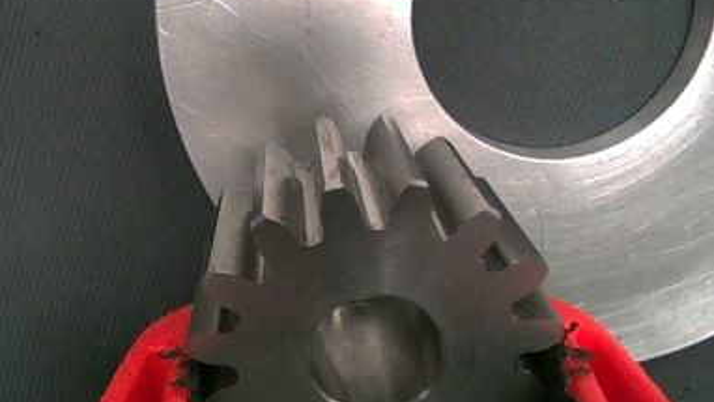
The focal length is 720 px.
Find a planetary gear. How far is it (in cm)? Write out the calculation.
Pixel: (359, 324)
Opposite edges: (214, 241), (523, 388)
Span in the image = √((523 − 214)² + (388 − 241)²) = 342 px
Actual span ≈ 3.9 cm
Distance = focal length × actual span ÷ span in the image = 720 × 3.9 ÷ 342 = 8.2 cm
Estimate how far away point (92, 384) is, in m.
0.130
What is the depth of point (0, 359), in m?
0.129
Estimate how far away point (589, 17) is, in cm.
11.3
